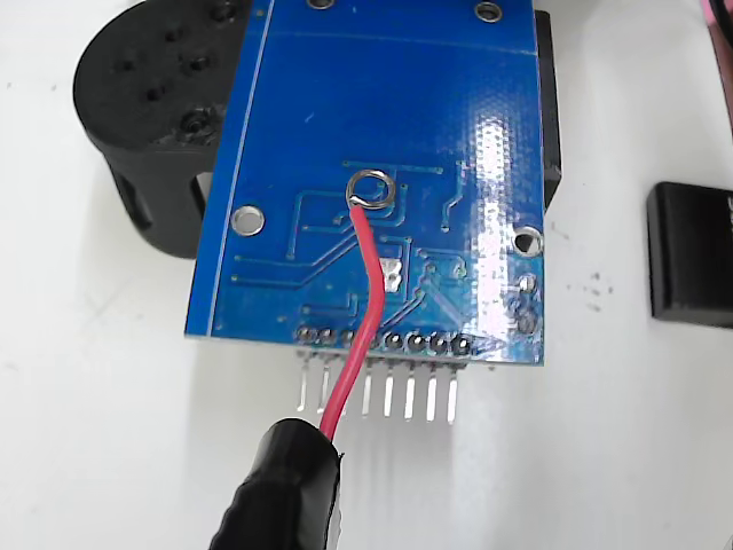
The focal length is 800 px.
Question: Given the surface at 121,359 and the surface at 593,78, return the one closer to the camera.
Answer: surface at 121,359

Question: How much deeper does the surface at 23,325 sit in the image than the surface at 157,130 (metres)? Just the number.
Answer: 0.049

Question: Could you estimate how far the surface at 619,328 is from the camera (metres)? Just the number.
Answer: 0.267

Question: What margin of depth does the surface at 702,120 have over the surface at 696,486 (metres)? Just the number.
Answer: 0.060

